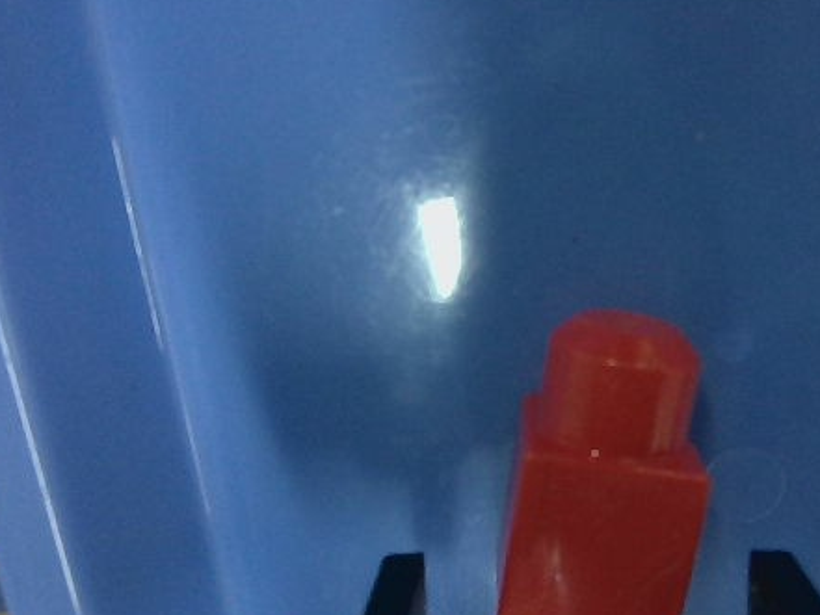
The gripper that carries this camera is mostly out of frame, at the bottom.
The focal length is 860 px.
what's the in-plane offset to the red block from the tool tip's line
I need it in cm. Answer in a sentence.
You point straight at the red block after moving 0 centimeters to the right and 3 centimeters up.
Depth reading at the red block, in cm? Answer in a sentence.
The z-distance from the camera to the red block is 14 centimeters.
